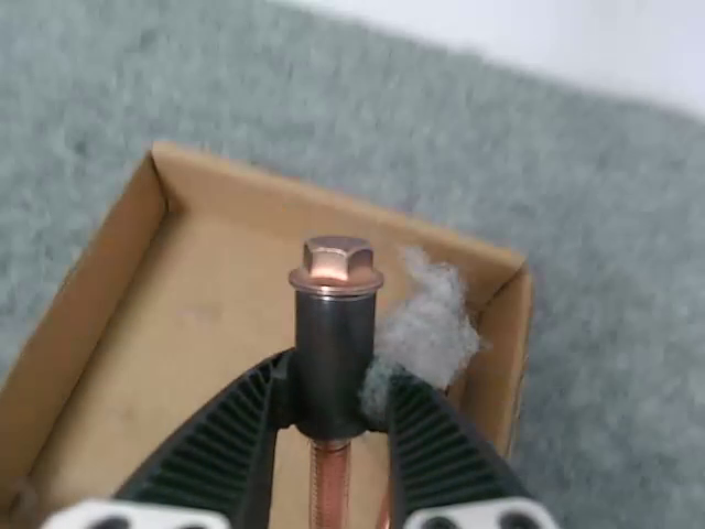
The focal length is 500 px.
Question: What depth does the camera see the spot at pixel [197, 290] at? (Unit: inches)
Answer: 9.6 in.

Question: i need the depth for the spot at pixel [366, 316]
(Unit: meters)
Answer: It's about 0.113 m away.

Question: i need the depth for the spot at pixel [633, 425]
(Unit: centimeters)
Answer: It's about 25.0 cm away.

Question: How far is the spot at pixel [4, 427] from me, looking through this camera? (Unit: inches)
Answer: The depth is 7.1 in.

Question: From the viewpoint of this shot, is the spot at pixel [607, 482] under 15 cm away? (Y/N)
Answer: N.

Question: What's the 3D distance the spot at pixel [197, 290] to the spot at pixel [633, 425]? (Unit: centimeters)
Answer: Close to 22.8 cm.

